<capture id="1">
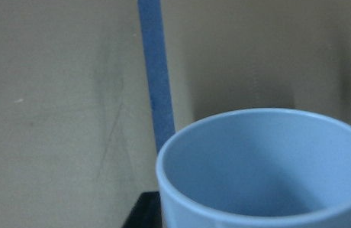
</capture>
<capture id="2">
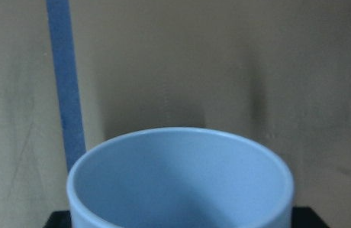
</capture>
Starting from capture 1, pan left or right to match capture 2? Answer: right
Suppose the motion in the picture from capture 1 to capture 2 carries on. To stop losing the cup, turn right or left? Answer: left
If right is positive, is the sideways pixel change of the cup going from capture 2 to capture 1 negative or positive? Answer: positive
